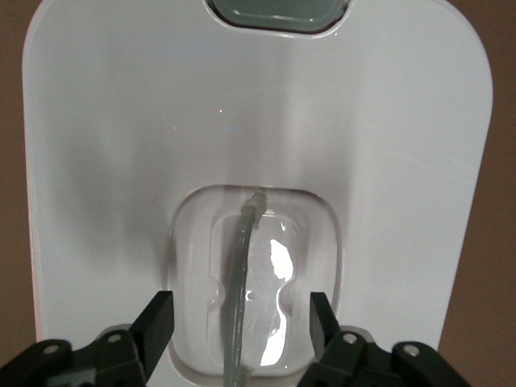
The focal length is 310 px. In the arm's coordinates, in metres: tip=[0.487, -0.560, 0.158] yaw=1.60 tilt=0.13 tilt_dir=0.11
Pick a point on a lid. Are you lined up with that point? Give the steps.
Lid: at (105, 161)
Going straight down, the gripper lands at: (243, 289)
Error right in the picture ≈ -0.076 m
Error up in the picture ≈ 0.079 m
Picture right, in the arm's axes = (cos(yaw), sin(yaw)) = (cos(1.60), sin(1.60)) = (-0.029, 1.000)
Picture up, in the arm's axes = (-sin(yaw), cos(yaw)) = (-1.000, -0.029)
Move = error right · picture right + error up · picture up = -0.076 · (-0.029, 1.000) + 0.079 · (-1.000, -0.029) = (-0.077, -0.078) m
Goal = tip + move = (0.487, -0.560) + (-0.077, -0.078) = (0.410, -0.638) m
Length of the move = √((-0.077)² + (-0.078)²) = 0.110 m
Lined up (within 0.02 m)? 0.110 ≥ 0.02, so no
